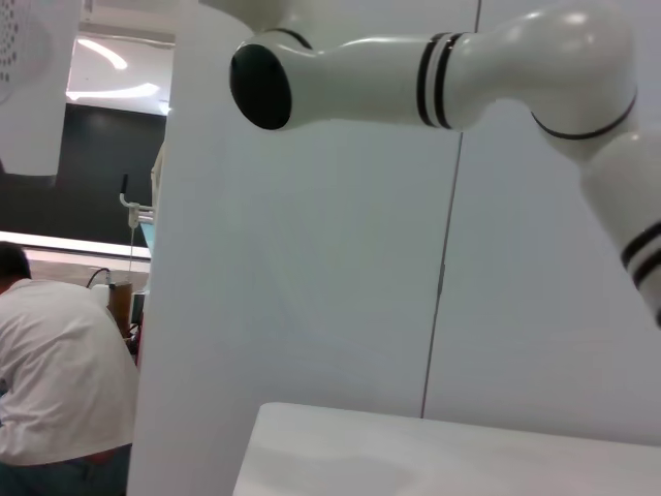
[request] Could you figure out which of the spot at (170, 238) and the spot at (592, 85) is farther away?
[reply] spot at (170, 238)
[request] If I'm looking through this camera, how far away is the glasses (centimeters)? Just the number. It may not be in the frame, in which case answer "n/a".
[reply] n/a
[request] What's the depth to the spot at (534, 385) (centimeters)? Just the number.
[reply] 81.3
